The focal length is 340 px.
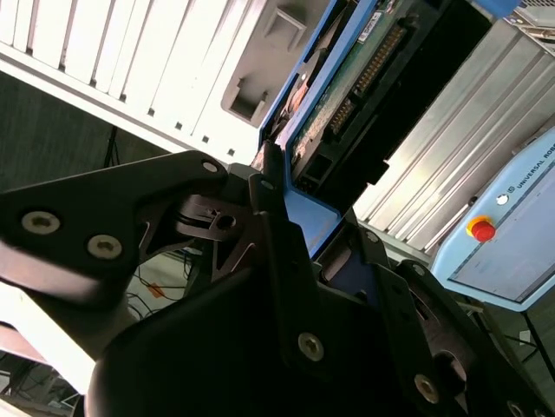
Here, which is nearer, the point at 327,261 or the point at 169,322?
the point at 169,322

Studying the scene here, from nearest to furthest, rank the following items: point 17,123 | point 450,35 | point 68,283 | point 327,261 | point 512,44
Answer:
point 68,283 → point 450,35 → point 327,261 → point 512,44 → point 17,123

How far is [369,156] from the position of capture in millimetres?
127

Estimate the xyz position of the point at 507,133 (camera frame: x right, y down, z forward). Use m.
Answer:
(0.319, -0.101, 0.468)

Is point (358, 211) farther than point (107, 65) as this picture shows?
Yes

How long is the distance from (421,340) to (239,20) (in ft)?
1.356

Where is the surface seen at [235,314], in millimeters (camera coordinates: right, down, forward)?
(-9, 23, 73)

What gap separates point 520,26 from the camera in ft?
1.254

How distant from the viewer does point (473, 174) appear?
50.0 cm

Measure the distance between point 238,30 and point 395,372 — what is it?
0.421m

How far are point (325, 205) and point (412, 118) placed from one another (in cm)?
4.4

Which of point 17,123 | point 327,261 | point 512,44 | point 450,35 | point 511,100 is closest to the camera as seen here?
point 450,35

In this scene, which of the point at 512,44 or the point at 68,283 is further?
the point at 512,44

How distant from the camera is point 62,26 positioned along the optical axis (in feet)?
1.338

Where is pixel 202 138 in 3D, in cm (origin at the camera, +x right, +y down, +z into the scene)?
(-10.4, -9.5, 48.0)

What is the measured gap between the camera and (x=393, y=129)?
0.400 feet

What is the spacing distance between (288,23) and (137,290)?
1439mm

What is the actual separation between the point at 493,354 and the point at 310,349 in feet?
0.210

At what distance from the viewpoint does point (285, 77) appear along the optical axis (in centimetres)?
42.7

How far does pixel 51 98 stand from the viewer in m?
1.261

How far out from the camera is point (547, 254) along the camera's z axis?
53.7 centimetres

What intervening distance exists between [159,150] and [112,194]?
4.462 feet

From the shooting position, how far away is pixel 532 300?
59.2cm
